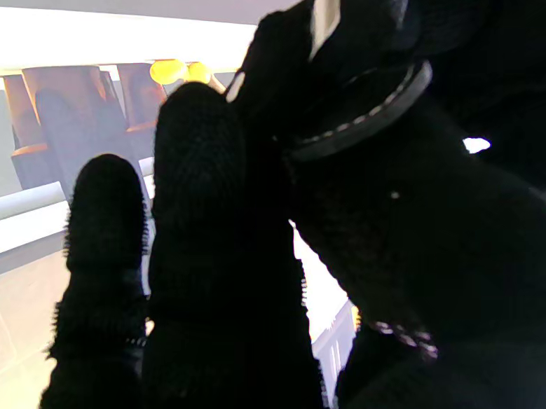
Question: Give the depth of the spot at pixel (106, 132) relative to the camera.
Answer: 393 millimetres

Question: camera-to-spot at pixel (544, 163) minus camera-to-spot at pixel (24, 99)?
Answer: -205 millimetres

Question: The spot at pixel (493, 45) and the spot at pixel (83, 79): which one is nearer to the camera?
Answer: the spot at pixel (493, 45)

